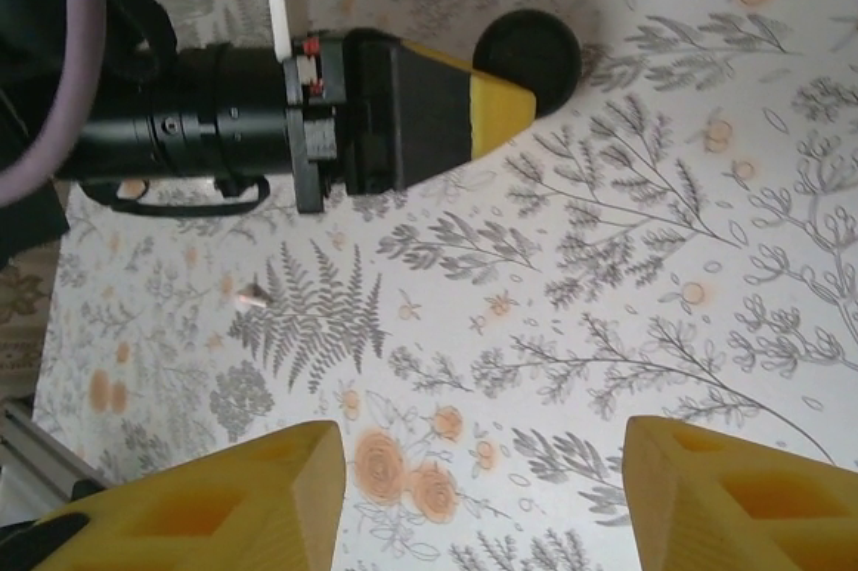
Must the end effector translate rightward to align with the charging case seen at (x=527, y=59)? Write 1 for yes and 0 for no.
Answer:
1
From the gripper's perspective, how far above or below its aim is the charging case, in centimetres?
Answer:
up 3.0
